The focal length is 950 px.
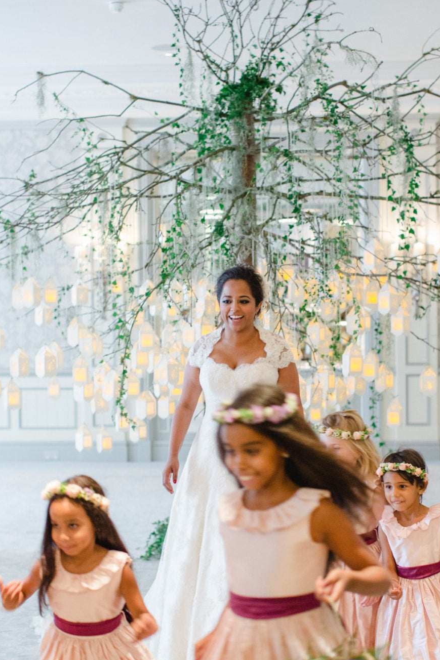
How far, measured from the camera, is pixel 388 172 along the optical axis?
541cm

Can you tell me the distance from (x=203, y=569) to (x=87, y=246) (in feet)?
11.3

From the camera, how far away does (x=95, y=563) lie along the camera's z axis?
251 centimetres

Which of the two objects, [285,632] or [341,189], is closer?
[285,632]

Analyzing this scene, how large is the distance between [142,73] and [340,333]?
3.98 m

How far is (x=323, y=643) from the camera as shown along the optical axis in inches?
73.5

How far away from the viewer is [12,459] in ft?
30.2

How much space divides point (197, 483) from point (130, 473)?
514cm

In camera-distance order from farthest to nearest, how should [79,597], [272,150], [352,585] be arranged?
[272,150] → [79,597] → [352,585]

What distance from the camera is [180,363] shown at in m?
4.56

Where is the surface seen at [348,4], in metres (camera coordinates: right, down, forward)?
(0.82, -2.07, 6.06)

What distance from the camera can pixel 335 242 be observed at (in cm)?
436

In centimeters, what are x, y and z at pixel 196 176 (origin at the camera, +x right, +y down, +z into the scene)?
(-12, -80, 495)

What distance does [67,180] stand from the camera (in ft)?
15.1

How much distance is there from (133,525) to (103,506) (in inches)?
155

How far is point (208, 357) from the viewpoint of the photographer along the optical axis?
3.50 meters

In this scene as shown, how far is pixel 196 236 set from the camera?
467 cm

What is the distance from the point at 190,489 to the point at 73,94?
6.17 meters

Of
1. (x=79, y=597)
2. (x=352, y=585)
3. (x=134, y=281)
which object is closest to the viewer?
(x=352, y=585)

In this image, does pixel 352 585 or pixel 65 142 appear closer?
pixel 352 585

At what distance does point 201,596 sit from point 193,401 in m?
0.74

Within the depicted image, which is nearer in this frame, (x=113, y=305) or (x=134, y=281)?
(x=113, y=305)

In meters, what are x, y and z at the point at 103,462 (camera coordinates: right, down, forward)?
(-1.10, 1.25, 8.92)
